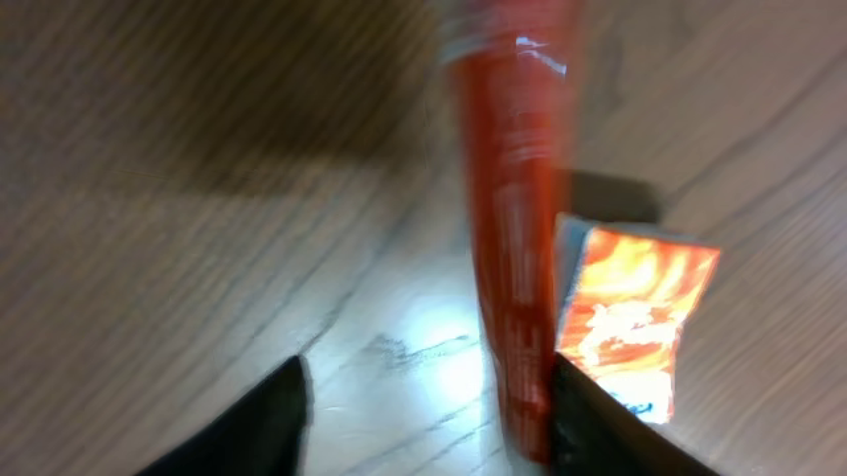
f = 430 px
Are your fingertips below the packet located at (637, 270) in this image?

Yes

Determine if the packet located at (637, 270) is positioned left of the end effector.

No

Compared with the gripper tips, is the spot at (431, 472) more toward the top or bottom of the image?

Bottom

